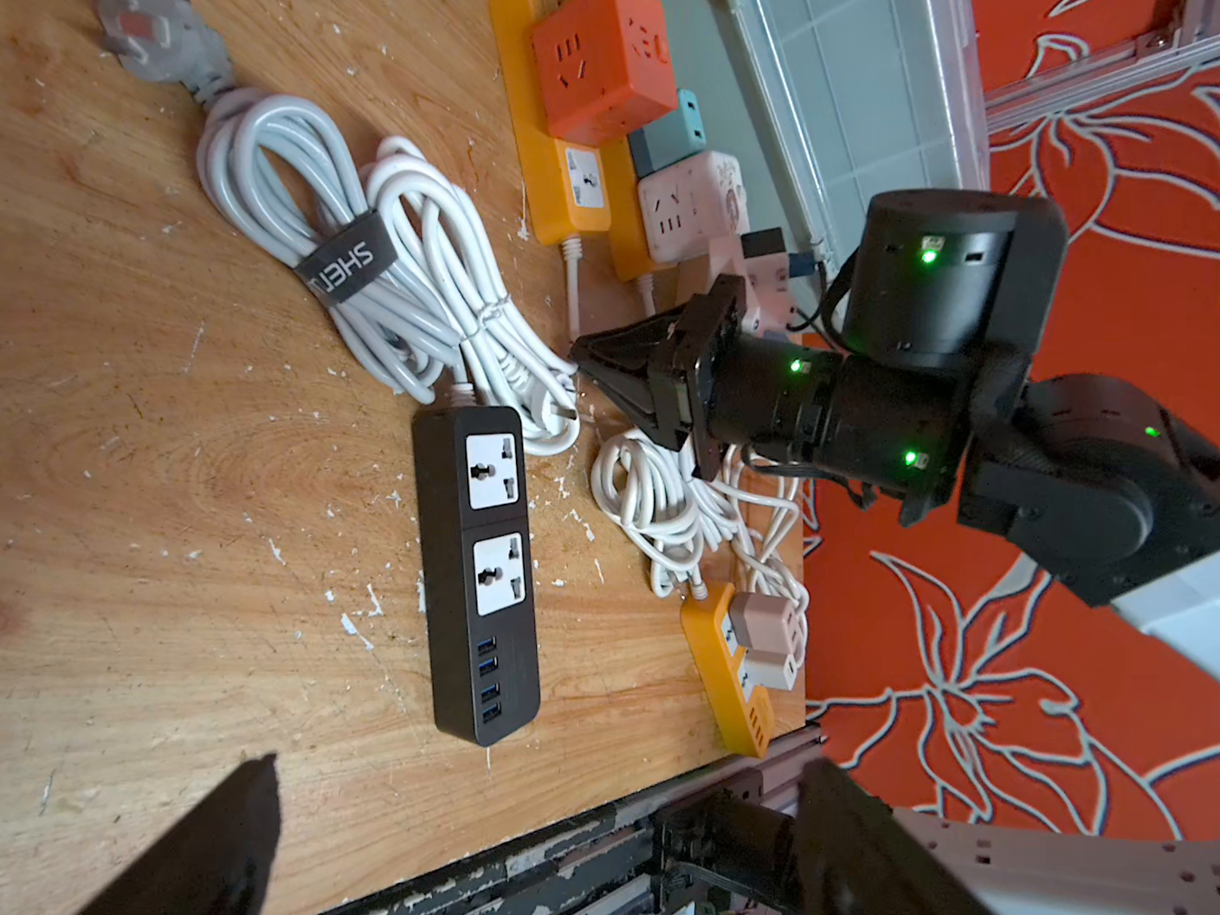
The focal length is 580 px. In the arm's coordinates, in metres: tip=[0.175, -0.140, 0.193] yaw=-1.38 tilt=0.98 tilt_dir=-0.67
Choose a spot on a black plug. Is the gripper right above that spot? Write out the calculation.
Black plug: at (466, 441)
Where the gripper would land: (166, 642)
Offset right in the image ≈ 0.117 m
Offset up in the image ≈ 0.076 m
Image right, in the arm's axes = (cos(yaw), sin(yaw)) = (cos(-1.38), sin(-1.38)) = (0.190, -0.982)
Image up, in the arm's axes = (-sin(yaw), cos(yaw)) = (0.982, 0.190)
Move = offset right × image right + offset up × image up = 0.117 × (0.190, -0.982) + 0.076 × (0.982, 0.190) = (0.097, -0.100) m
New position = tip + move = (0.175, -0.140) + (0.097, -0.100) = (0.272, -0.240) m
Distance to move = √(0.097² + (-0.100)²) = 0.139 m
Lined up (within 0.02 m)? 0.139 ≥ 0.02, so no
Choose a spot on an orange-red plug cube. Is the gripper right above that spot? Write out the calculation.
Orange-red plug cube: at (599, 45)
Where the gripper would land: (166, 642)
Offset right in the image ≈ 0.174 m
Offset up in the image ≈ 0.283 m
Image right, in the arm's axes = (cos(yaw), sin(yaw)) = (cos(-1.38), sin(-1.38)) = (0.190, -0.982)
Image up, in the arm's axes = (-sin(yaw), cos(yaw)) = (0.982, 0.190)
Move = offset right × image right + offset up × image up = 0.174 × (0.190, -0.982) + 0.283 × (0.982, 0.190) = (0.311, -0.117) m
New position = tip + move = (0.175, -0.140) + (0.311, -0.117) = (0.486, -0.257) m
Distance to move = √(0.311² + (-0.117)²) = 0.332 m
Lined up (within 0.02 m)? 0.332 ≥ 0.02, so no
